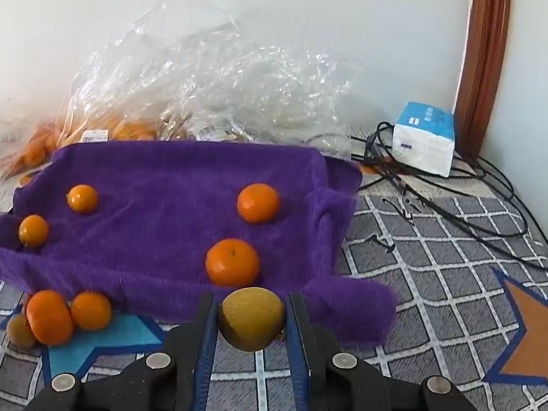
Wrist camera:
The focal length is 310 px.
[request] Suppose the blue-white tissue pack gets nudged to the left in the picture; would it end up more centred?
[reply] yes
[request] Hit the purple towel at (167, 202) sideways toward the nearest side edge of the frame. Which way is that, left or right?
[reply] left
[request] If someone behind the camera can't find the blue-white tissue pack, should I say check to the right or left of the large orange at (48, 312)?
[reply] right
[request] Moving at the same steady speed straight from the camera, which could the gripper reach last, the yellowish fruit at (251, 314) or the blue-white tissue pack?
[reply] the blue-white tissue pack
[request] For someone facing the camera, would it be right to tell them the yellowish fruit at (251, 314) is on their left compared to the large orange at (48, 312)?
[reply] yes
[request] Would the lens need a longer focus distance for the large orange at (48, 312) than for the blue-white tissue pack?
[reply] no
